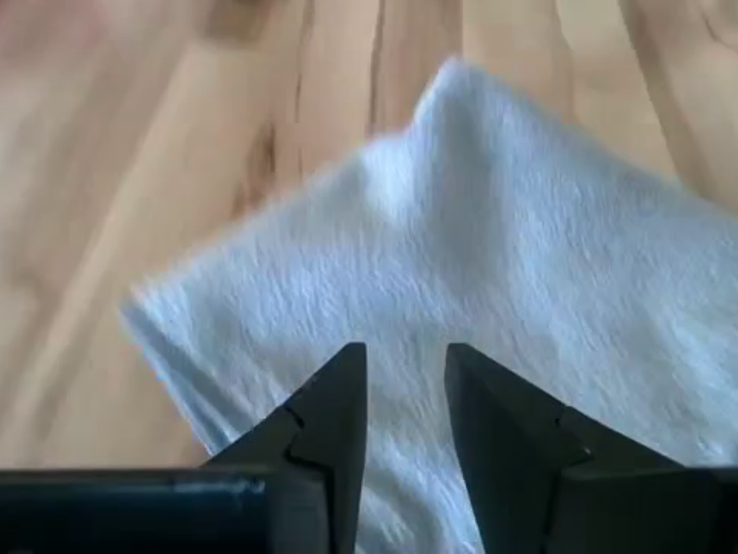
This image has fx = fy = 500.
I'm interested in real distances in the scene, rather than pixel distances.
distance pixel (621,113) to pixel (491,163): 0.08 m
greater camera distance (pixel (669,273), pixel (621,113)): pixel (621,113)
pixel (145,280) range from camera: 0.16 m
pixel (265,90) z-depth: 0.22 m
estimated depth of pixel (528,203): 0.18 m
pixel (491,163) observed depth: 0.19 m
pixel (88,103) distance to camera: 0.21 m
